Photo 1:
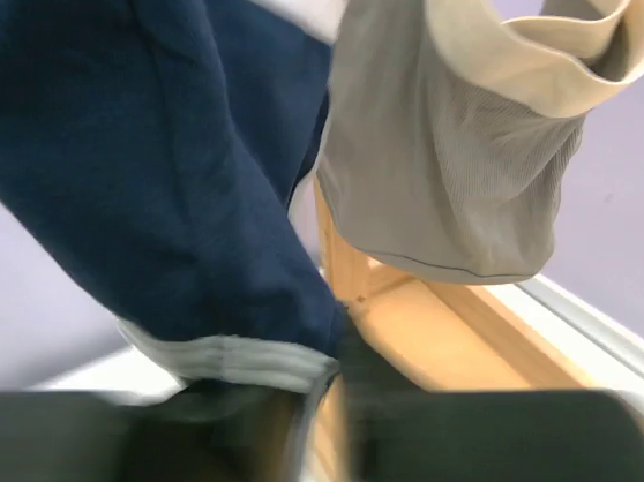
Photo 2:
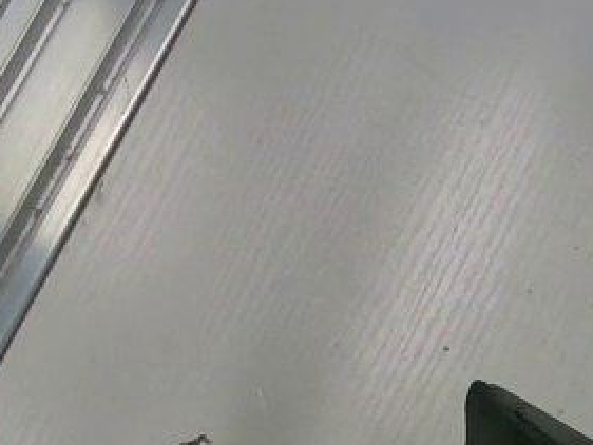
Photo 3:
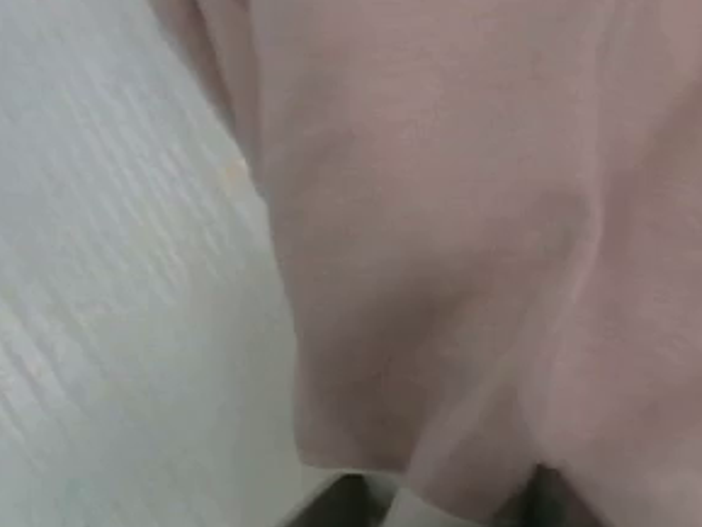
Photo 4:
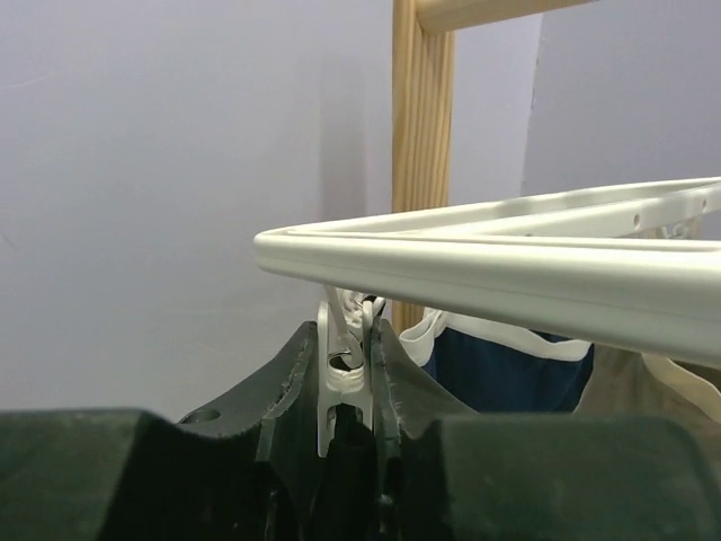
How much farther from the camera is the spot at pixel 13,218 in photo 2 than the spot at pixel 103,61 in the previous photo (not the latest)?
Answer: 0.119 meters.
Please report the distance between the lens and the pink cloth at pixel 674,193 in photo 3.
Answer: 0.130 meters.
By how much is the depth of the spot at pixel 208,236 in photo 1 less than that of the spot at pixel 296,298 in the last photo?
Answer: 0.363 meters.
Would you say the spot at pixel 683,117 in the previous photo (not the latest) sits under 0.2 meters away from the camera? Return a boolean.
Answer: True
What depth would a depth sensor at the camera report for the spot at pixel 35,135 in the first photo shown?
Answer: 0.087 meters.
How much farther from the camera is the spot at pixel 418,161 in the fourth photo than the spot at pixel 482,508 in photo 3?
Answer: 0.221 meters.
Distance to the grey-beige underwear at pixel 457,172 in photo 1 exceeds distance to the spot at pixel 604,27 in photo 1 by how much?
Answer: 0.066 meters.
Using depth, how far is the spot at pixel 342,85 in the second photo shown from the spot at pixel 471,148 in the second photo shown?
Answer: 0.051 meters.
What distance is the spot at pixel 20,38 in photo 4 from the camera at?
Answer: 0.291 meters.
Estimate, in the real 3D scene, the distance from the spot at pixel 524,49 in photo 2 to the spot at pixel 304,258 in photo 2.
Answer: 0.111 meters.
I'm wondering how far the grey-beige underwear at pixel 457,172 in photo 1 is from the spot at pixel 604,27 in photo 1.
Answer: 0.094 meters.
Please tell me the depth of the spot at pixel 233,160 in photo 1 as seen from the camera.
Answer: 0.096 meters.
